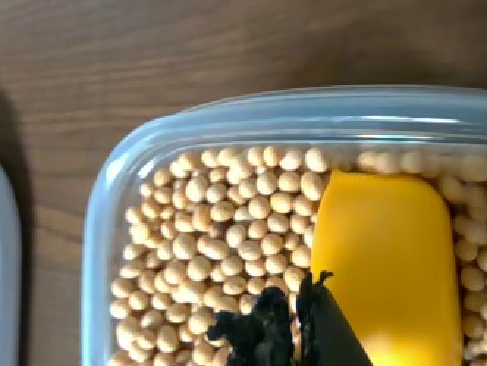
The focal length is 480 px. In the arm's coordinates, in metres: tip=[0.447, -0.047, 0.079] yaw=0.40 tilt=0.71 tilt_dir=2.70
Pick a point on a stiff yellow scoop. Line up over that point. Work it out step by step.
Stiff yellow scoop: pixel (383, 244)
Spot straight below the gripper: (404, 276)
Error right in the image: about 0.015 m, after correcting for the viewing angle (in raw pixels, the point is left of the landing spot)
Error up in the image: about 0.017 m
Image right, in the arm's axes = (cos(yaw), sin(yaw)) = (cos(0.40), sin(0.40)) = (0.921, 0.389)
Image up, in the arm's axes = (-sin(yaw), cos(yaw)) = (-0.389, 0.921)
Move = error right * image right + error up * image up = 0.015 * (0.921, 0.389) + 0.017 * (-0.389, 0.921) = (0.007, 0.021) m
Target = tip + move = (0.447, -0.047) + (0.007, 0.021) = (0.454, -0.026) m
Length of the move = sqrt(0.007^2 + 0.021^2) = 0.022 m
Lined up before moving (within 0.02 m)? 0.022 >= 0.02, so no
